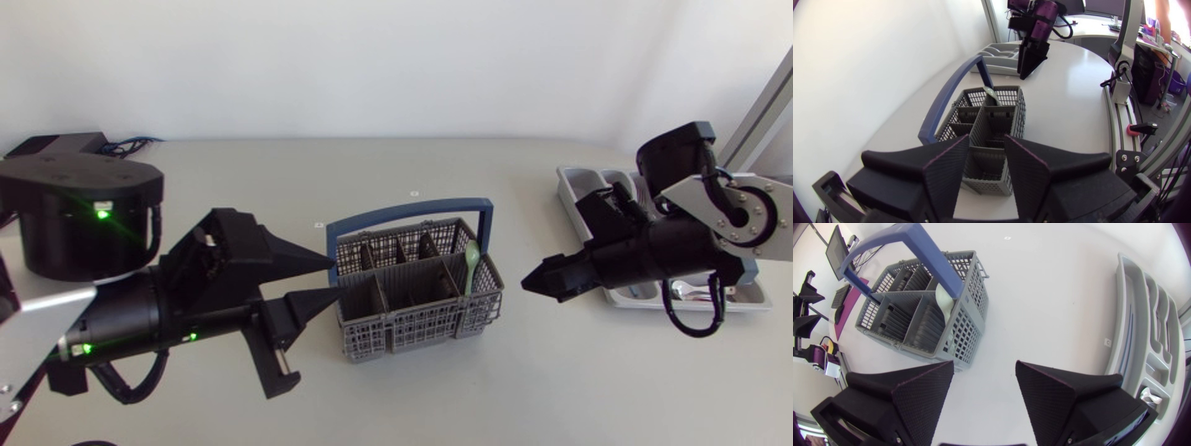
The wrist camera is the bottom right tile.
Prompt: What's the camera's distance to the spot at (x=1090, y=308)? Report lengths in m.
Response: 0.23 metres.

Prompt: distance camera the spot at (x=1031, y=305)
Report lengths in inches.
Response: 10 inches.

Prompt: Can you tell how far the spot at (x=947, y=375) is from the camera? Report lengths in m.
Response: 0.10 metres.

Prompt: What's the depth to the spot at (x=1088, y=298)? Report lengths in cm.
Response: 23 centimetres.

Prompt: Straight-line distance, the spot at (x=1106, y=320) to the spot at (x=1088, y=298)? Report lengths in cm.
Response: 6 centimetres.

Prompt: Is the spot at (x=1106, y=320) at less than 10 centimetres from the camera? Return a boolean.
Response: False

